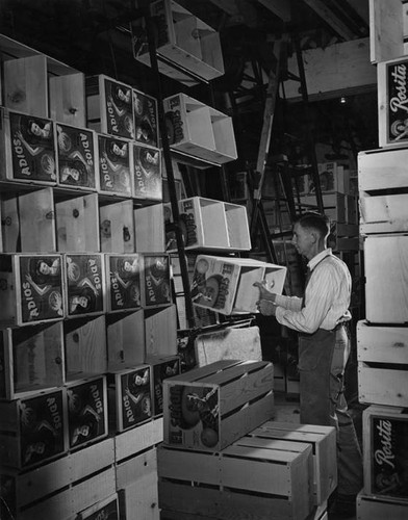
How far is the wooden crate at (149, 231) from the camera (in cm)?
461.7
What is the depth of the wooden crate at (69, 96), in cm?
400.4
